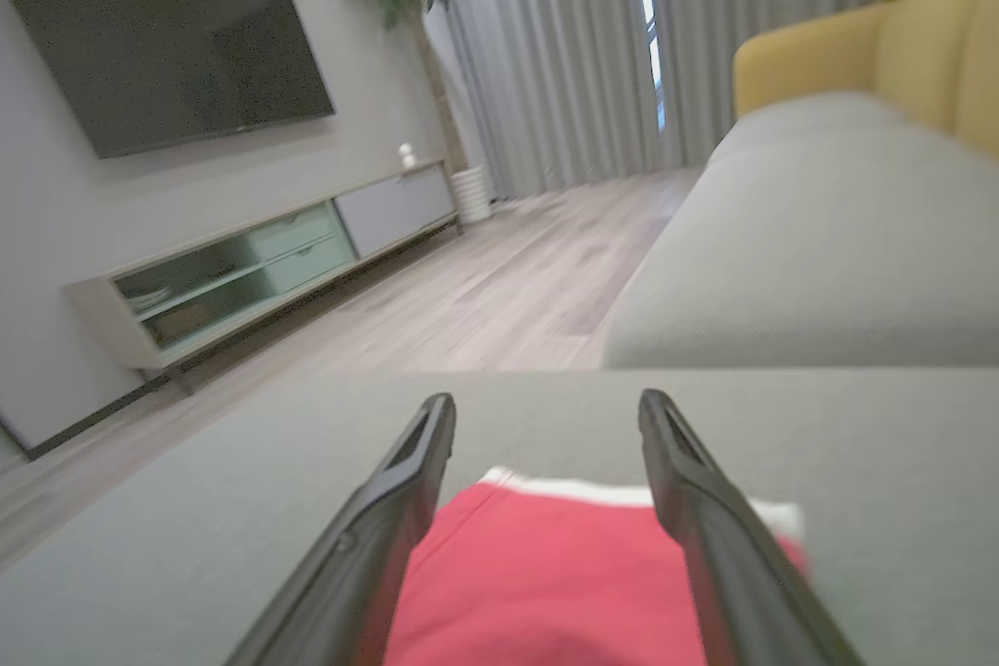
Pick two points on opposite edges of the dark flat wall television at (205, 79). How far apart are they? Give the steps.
Physical span ≈ 114.6 cm
Opposite edges: (54, 79), (322, 79)
Span in pixels = 322 − 54 = 268 px
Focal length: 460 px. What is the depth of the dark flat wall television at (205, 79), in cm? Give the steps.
Distance = focal length × physical span / span in pixels = 460 × 114.6 / 268 = 196.7 cm
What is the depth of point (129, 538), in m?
0.346
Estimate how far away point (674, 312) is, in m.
0.520
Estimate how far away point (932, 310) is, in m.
0.401
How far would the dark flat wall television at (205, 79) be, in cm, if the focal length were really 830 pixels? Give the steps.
Distance = focal length × physical span / span in pixels = 830 × 114.6 / 268 = 354.9 cm
